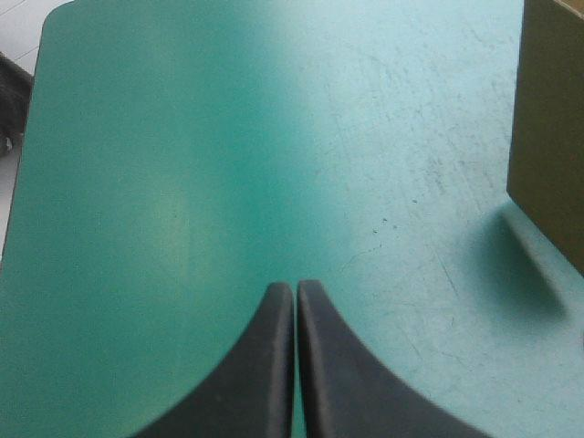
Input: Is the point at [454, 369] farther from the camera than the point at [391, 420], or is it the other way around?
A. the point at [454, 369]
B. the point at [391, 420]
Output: A
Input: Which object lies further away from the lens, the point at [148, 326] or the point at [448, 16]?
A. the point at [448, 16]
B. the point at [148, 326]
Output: A
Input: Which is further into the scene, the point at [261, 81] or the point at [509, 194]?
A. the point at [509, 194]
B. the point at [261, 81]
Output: B
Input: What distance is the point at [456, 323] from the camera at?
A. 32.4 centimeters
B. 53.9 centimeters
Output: A
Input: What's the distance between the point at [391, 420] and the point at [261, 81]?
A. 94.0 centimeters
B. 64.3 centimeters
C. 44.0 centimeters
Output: C
